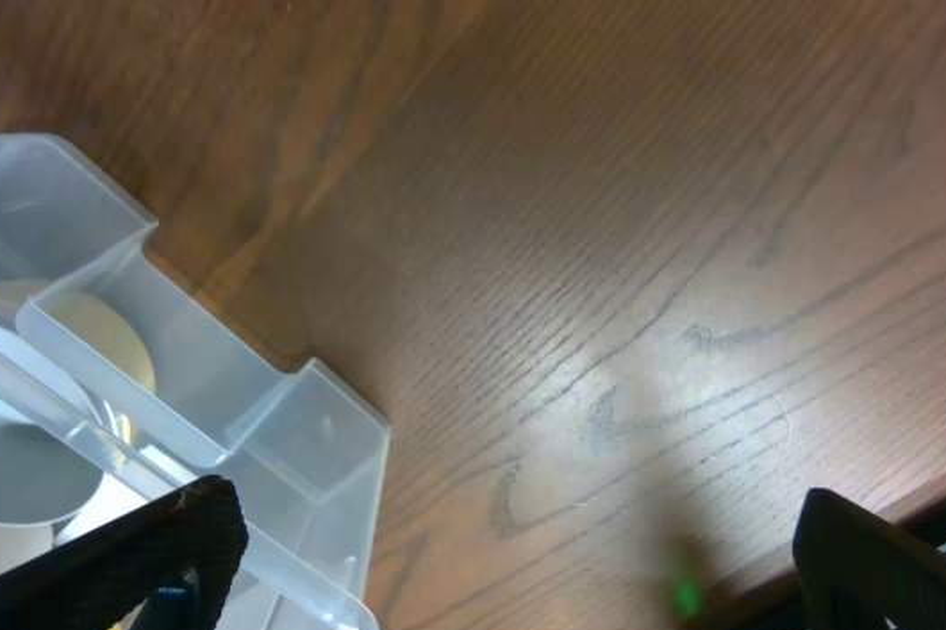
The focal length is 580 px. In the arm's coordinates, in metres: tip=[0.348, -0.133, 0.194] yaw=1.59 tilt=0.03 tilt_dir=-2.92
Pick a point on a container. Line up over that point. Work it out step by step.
Container: at (29, 184)
Spot straight below the gripper: (516, 227)
Offset right in the picture ≈ -0.238 m
Offset up in the picture ≈ 0.021 m
Picture right, in the arm's axes = (cos(yaw), sin(yaw)) = (cos(1.59), sin(1.59)) = (-0.019, 1.000)
Picture up, in the arm's axes = (-sin(yaw), cos(yaw)) = (-1.000, -0.019)
Move = offset right × picture right + offset up × picture up = -0.238 × (-0.019, 1.000) + 0.021 × (-1.000, -0.019) = (-0.016, -0.238) m
Target = tip + move = (0.348, -0.133) + (-0.016, -0.238) = (0.332, -0.371) m
Length of the move = √((-0.016)² + (-0.238)²) = 0.239 m
Lined up before the move (within 0.02 m)? 0.239 ≥ 0.02, so no
